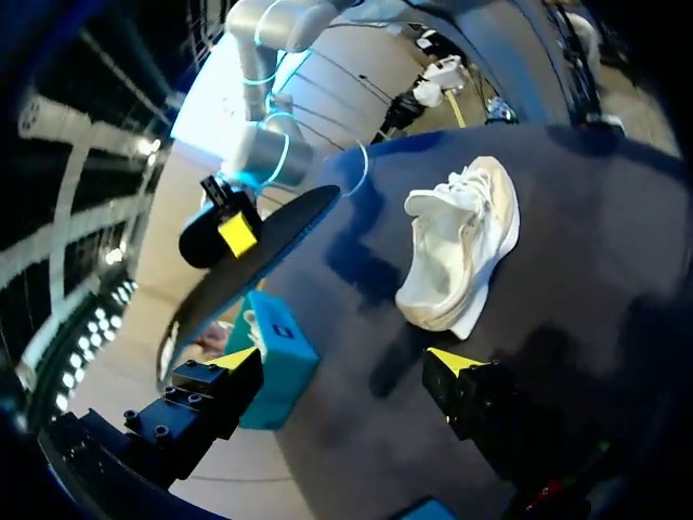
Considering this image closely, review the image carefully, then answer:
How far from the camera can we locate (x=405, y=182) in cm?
51.4

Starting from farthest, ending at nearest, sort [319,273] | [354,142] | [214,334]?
1. [354,142]
2. [214,334]
3. [319,273]

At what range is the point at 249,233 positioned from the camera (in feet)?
0.581

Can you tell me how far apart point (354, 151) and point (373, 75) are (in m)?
1.860

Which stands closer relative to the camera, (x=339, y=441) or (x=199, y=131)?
(x=339, y=441)

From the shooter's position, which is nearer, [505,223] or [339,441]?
[505,223]

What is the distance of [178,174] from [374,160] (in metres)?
2.088

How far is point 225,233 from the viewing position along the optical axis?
0.181 m

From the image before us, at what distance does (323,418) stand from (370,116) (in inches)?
99.62

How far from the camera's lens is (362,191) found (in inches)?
26.04

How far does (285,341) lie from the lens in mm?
521

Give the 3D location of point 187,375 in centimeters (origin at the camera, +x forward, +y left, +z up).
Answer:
(6.1, 5.6, -4.0)

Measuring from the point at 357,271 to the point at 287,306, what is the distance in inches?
13.69

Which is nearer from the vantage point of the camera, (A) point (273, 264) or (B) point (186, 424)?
(B) point (186, 424)

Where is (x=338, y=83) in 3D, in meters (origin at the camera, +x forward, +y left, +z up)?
(1.768, 0.060, 1.816)

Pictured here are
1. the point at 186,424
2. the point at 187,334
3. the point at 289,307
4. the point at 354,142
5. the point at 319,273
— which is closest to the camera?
the point at 186,424

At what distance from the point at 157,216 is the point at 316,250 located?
2207mm

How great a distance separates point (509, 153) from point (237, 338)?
0.967 meters

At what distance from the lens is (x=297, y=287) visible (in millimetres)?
761

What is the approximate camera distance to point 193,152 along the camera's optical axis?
163.9cm

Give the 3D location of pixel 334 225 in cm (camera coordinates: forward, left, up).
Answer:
(71.5, 3.2, 12.4)

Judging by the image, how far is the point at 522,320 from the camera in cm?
22.5

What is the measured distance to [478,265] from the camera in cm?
23.5
